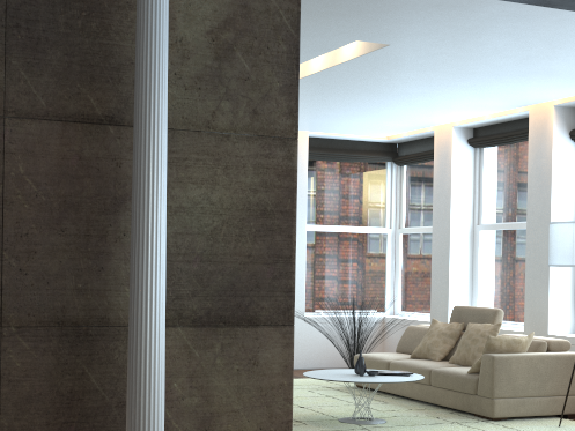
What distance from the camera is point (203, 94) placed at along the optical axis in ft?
17.5

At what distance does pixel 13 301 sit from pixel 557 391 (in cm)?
563

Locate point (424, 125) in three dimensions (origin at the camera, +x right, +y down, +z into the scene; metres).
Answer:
(1.60, -1.05, 12.10)

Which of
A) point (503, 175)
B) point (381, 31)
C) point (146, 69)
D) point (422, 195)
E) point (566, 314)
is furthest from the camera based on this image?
point (422, 195)

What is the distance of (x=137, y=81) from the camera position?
195 inches

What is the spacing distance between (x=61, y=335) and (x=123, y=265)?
462mm

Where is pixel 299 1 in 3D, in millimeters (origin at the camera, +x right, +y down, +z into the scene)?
(62, -1141, 5575)

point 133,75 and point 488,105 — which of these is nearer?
point 133,75

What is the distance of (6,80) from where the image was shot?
4934 mm

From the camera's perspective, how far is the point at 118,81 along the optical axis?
16.9ft

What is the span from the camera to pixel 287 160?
18.1 feet

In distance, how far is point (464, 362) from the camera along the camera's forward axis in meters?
9.78

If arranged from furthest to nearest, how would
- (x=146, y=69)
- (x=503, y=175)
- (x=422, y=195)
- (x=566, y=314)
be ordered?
1. (x=422, y=195)
2. (x=503, y=175)
3. (x=566, y=314)
4. (x=146, y=69)

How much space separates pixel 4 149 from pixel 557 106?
274 inches

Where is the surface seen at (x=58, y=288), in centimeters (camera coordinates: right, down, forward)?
(-112, 36, 499)

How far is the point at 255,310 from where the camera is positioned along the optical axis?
5.41 metres

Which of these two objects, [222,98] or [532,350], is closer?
[222,98]

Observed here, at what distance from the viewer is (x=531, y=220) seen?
10.7 meters

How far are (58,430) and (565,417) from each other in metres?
5.54

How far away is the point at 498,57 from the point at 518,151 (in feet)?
11.7

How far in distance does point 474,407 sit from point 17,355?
511 cm

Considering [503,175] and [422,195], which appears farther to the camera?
[422,195]

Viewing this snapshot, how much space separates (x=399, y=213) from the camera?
1390 cm
